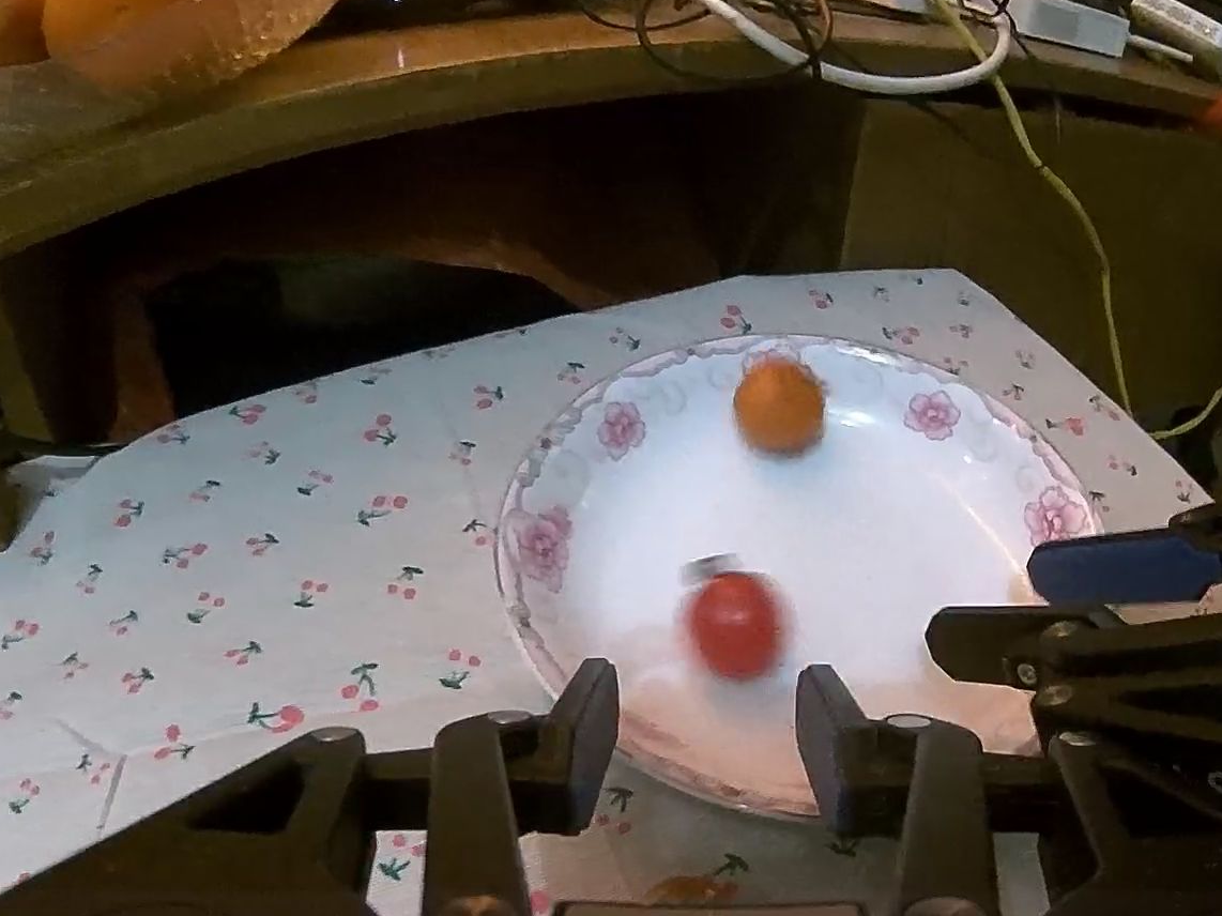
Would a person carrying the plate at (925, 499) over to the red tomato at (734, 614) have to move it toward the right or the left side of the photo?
left
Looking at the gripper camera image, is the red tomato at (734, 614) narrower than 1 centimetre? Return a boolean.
false
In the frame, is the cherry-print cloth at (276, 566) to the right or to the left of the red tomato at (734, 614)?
left
